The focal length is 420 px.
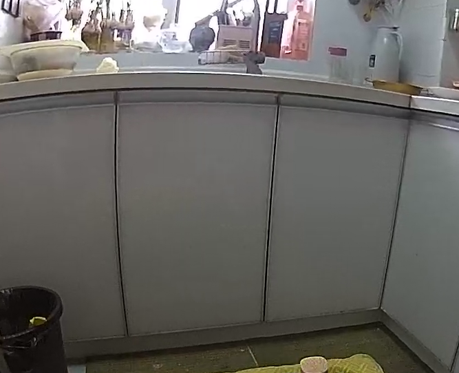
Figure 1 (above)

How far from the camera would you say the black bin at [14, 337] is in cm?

~72.7 cm.

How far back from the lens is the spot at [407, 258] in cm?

~115.1 cm.

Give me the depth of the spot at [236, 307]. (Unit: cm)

~116.8 cm.

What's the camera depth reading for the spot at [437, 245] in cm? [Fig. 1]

~101.8 cm.

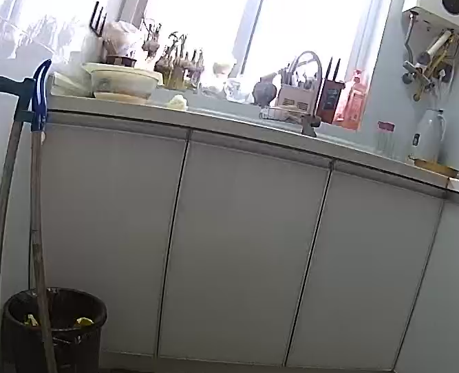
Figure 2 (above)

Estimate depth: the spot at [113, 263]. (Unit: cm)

~111.3 cm.

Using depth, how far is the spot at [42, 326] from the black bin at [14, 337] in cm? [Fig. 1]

~6.5 cm.

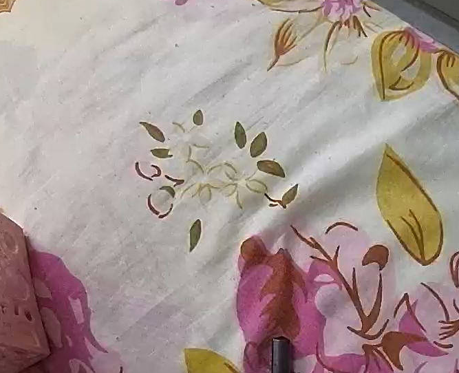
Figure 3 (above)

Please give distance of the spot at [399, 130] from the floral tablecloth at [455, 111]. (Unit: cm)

~3.2 cm.

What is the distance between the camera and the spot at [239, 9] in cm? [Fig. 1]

~154.1 cm.

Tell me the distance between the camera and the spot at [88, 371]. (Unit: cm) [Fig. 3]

~15.7 cm.

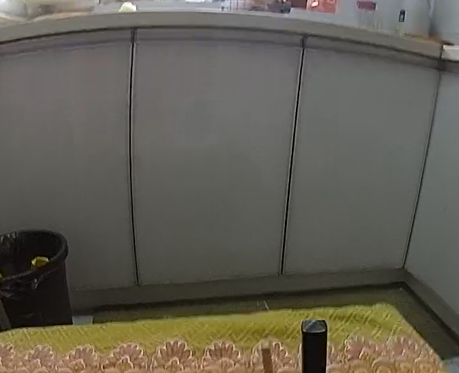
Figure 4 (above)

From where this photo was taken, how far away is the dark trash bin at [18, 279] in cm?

~72.0 cm.

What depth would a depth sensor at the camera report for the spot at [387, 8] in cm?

~147.3 cm.

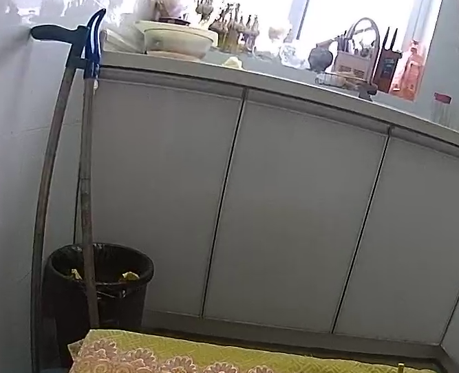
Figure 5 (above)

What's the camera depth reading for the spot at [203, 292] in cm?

~117.3 cm.

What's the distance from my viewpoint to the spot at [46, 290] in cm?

~90.0 cm.

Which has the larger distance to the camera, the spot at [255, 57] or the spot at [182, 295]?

The spot at [255, 57].

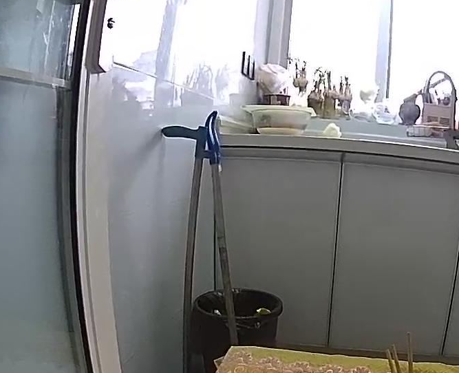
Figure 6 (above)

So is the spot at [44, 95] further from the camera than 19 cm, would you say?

Yep.

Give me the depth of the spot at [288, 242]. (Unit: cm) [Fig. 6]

~133.1 cm.

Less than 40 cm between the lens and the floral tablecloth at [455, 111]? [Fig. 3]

Yep.

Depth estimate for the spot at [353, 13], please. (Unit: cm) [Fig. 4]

~149.4 cm.

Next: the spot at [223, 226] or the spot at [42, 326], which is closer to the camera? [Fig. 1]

The spot at [42, 326].

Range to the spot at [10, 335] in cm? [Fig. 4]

~51.3 cm.

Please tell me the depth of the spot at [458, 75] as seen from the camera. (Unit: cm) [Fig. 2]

~167.0 cm.

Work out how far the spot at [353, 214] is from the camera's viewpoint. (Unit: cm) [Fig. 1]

~118.4 cm.

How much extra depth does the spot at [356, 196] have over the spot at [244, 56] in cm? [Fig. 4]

~15.3 cm.

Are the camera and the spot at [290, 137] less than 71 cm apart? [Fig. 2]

Nope.

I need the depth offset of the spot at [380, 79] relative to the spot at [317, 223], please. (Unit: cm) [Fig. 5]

~45.7 cm.

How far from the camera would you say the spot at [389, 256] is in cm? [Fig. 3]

~15.4 cm.

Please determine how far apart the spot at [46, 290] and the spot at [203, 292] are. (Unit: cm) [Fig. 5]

~45.6 cm.

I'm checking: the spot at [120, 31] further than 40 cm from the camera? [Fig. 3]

Nope.

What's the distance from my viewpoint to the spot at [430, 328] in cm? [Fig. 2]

~113.9 cm.

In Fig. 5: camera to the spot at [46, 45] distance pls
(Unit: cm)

~72.8 cm.

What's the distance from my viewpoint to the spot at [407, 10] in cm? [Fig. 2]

~161.0 cm.

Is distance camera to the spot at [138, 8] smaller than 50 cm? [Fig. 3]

Yep.

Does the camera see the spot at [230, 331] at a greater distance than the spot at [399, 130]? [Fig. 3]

Nope.

